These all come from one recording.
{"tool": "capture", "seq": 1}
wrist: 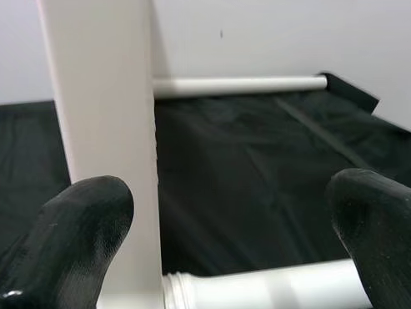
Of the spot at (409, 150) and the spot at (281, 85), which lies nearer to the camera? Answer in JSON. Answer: {"result": "spot at (409, 150)"}
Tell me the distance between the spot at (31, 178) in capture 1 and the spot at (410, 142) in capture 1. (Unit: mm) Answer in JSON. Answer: {"result_mm": 477}
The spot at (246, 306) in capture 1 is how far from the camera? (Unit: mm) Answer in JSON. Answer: {"result_mm": 206}
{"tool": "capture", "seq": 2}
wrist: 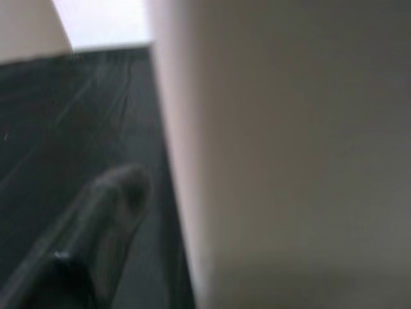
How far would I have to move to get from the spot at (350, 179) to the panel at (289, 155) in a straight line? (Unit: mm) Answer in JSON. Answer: {"result_mm": 13}
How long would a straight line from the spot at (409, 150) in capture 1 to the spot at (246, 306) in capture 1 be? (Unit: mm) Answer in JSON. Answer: {"result_mm": 349}
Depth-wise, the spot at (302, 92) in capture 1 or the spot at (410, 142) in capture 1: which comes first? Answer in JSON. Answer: {"result": "spot at (410, 142) in capture 1"}
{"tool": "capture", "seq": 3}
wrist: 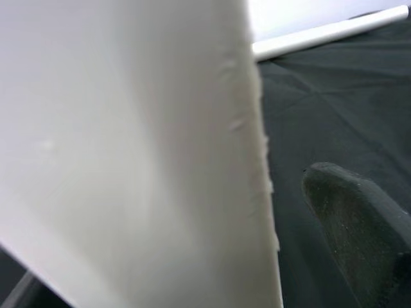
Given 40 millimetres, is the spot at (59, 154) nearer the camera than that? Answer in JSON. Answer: {"result": false}
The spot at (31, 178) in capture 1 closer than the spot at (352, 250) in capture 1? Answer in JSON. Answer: {"result": false}
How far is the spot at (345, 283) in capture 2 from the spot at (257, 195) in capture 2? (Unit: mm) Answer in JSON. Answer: {"result_mm": 30}
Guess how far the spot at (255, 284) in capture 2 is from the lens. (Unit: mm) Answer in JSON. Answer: {"result_mm": 70}
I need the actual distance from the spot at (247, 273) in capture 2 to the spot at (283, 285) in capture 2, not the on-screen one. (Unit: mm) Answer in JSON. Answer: {"result_mm": 10}
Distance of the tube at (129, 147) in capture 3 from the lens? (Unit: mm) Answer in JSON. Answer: {"result_mm": 69}
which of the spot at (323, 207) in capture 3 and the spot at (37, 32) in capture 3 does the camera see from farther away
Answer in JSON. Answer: {"result": "spot at (323, 207) in capture 3"}
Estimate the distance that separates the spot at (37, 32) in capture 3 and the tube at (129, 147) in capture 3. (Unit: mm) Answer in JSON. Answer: {"result_mm": 36}
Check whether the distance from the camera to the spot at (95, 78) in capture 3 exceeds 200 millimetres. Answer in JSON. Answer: {"result": false}
